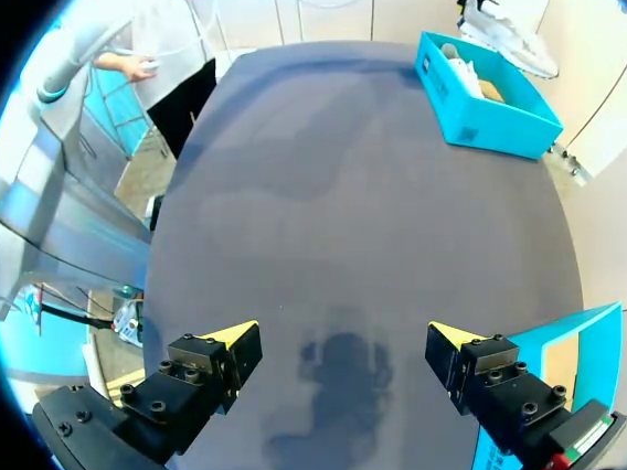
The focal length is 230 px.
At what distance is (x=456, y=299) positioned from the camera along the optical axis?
0.308 meters

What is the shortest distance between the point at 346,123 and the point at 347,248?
28.8cm

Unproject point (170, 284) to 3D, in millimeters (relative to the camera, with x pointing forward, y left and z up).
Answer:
(386, 282, -91)

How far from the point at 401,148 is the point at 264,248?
328 mm

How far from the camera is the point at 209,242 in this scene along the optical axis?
40.5cm

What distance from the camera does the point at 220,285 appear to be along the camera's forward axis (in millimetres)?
372

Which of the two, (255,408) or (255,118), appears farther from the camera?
(255,118)

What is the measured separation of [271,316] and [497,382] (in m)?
0.332

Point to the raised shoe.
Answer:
[511, 42]

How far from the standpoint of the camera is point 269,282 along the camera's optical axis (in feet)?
1.188

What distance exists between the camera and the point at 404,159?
0.414 metres

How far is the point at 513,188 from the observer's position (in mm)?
360

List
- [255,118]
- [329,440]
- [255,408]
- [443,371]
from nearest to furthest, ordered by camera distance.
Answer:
[443,371] → [329,440] → [255,408] → [255,118]

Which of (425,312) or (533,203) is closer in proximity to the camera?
(425,312)

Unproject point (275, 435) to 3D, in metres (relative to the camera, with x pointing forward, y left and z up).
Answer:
(0.268, 0.076, -0.319)

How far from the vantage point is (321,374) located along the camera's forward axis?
0.986ft

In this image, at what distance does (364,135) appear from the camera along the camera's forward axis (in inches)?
17.61

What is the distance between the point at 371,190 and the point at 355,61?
508 mm
